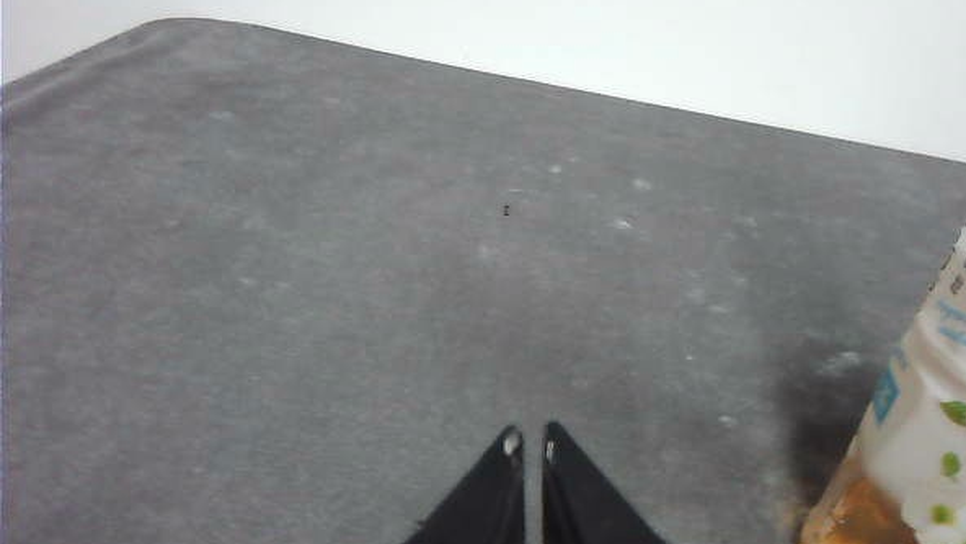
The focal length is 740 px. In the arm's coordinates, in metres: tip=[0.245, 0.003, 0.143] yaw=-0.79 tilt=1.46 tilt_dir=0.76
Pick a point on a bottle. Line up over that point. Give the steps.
Bottle: pixel (922, 536)
Where the gripper would land: below the image
Error right in the image ≈ 0.134 m
Error up in the image ≈ 0.071 m
Image right, in the arm's axes = (cos(yaw), sin(yaw)) = (cos(-0.79), sin(-0.79)) = (0.704, -0.710)
Image up, in the arm's axes = (-sin(yaw), cos(yaw)) = (0.710, 0.704)
Move = error right * image right + error up * image up = 0.134 * (0.704, -0.710) + 0.071 * (0.710, 0.704) = (0.145, -0.045) m
Goal = tip + move = (0.245, 0.003) + (0.145, -0.045) = (0.390, -0.042) m
Length of the move = sqrt(0.145^2 + (-0.045)^2) = 0.152 m
Already lined up (within 0.02 m)? 0.152 >= 0.02, so no
